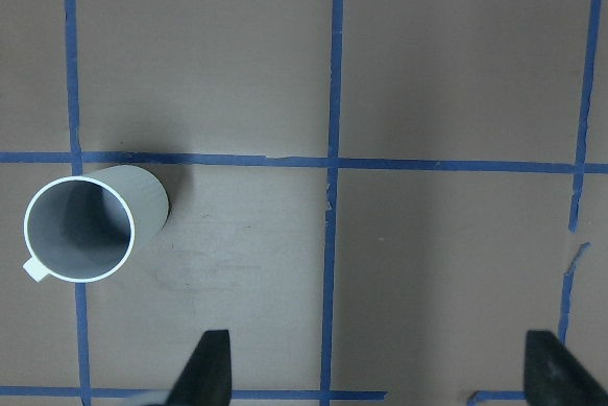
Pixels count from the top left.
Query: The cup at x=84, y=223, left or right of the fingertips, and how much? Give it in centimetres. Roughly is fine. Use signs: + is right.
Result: -24
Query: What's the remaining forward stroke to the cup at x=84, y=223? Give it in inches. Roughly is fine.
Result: 11
